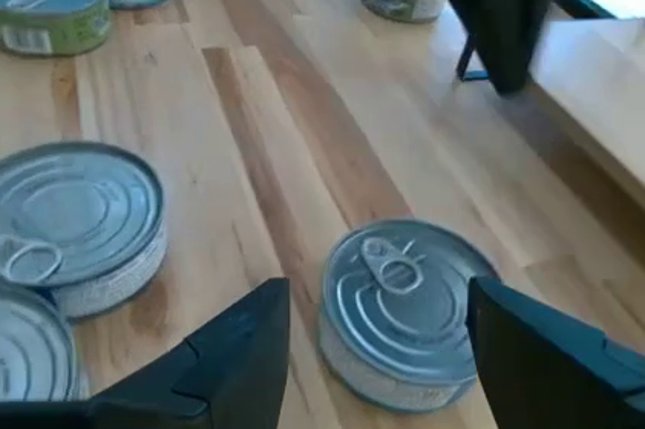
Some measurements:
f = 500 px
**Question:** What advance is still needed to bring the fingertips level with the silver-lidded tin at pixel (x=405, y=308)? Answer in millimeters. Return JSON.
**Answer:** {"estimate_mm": 92}

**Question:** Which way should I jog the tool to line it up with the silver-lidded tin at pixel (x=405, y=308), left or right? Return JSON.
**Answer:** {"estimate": "right"}

